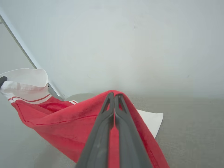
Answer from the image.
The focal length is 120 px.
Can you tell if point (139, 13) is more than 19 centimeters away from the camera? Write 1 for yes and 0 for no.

1

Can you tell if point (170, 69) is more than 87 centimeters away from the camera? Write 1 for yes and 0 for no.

0

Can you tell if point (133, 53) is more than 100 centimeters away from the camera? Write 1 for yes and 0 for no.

0

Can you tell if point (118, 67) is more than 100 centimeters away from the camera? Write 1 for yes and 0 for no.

0

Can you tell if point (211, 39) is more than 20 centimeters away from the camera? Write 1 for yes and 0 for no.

1

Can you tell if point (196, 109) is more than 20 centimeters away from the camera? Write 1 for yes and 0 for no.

1

